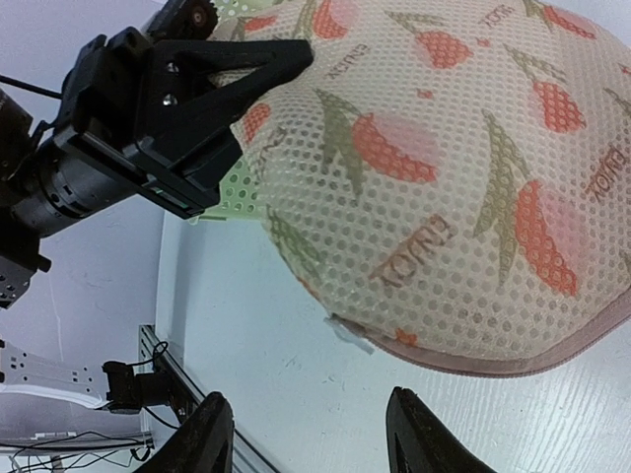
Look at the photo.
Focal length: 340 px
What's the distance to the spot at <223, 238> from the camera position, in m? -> approximately 0.458 m
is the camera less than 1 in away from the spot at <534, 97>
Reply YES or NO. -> NO
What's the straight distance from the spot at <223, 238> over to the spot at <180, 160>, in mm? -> approximately 331 mm
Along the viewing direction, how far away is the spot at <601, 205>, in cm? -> approximately 6.0 cm
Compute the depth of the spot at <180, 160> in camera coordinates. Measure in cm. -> approximately 13.4 cm
